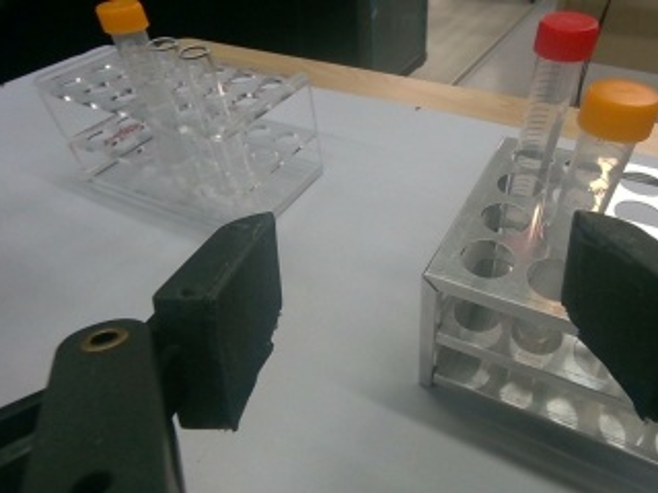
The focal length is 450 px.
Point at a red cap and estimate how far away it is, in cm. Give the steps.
Pixel: (568, 33)
Edge pixels: (535, 36), (597, 36)
Size in pixels = 597 - 535 = 62 px
True size ~ 2.1 cm
Depth = focal length * true size / size in pixels = 450 * 2.1 / 62 = 15.2 cm
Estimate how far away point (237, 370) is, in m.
0.077
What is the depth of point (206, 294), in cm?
6.8
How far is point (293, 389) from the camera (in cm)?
20.2
